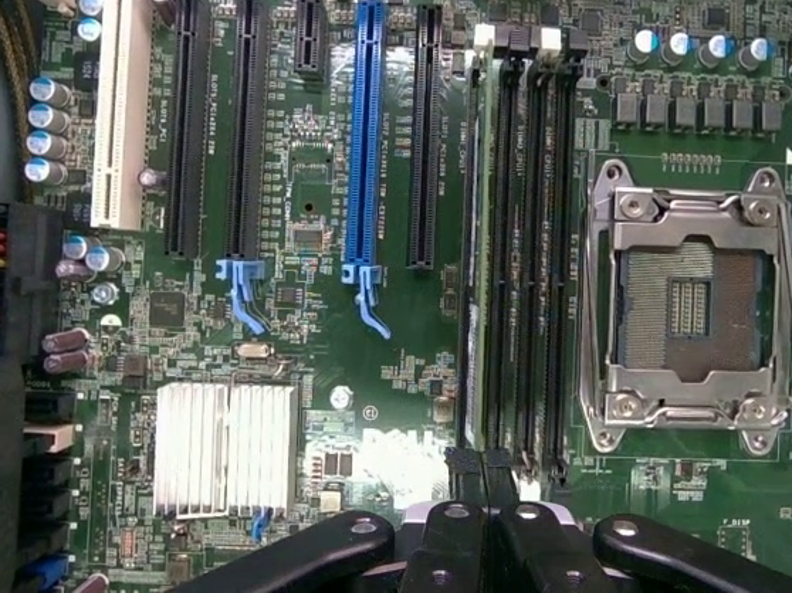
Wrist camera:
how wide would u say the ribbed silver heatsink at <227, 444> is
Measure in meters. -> 0.045 meters
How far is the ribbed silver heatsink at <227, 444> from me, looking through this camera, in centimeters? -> 18.4 centimeters
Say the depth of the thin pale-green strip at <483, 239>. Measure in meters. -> 0.187 meters
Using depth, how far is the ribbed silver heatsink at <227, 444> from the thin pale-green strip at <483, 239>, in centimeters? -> 10.9 centimeters
